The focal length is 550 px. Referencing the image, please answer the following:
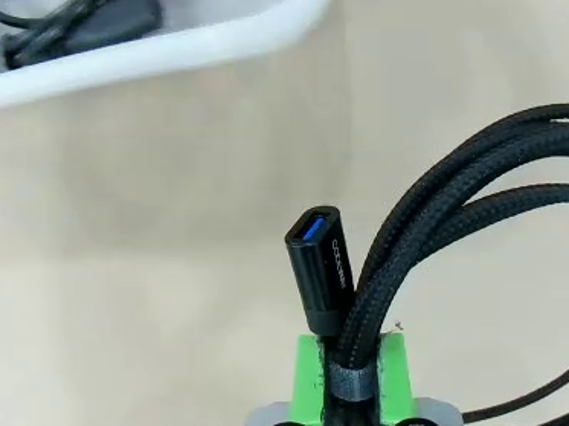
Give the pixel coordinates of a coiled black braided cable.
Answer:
[554, 272]

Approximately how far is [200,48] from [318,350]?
0.432 ft

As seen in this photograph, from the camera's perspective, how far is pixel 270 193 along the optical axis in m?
0.33

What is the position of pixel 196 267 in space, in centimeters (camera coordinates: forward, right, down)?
(33.4, -5.4, 3.3)

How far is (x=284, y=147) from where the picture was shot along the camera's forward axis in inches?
12.75

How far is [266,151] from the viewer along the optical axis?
32.5 centimetres

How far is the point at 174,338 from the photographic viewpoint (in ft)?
1.11

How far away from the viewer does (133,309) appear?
1.113 feet

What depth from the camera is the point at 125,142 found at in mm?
330

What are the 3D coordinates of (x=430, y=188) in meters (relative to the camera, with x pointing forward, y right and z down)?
(0.127, 0.034, -0.006)

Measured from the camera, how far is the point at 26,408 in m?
0.35

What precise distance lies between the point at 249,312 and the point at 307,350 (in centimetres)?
20.1

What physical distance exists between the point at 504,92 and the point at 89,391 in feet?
1.08

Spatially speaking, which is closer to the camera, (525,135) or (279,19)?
(525,135)

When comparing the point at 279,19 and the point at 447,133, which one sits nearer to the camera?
the point at 279,19

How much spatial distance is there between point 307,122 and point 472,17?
120mm

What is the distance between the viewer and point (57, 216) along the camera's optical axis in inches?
13.29

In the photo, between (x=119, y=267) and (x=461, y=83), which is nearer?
(x=461, y=83)
